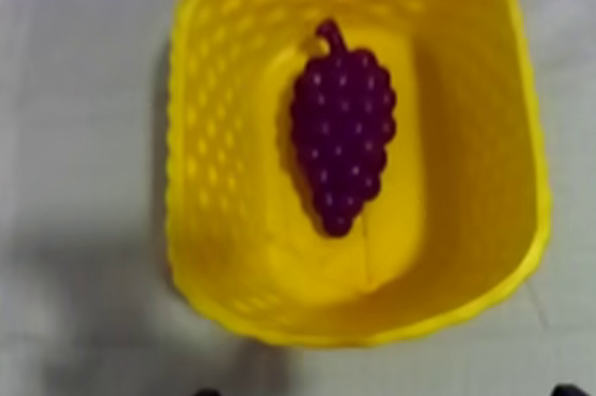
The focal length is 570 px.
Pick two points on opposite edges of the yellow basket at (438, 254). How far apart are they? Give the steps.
Actual size ≈ 18.5 cm
Edges: (169, 168), (545, 168)
Apparent size = 545 − 169 = 376 px
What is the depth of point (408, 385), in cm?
36.7
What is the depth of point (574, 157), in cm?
37.7
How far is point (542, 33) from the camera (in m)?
0.39
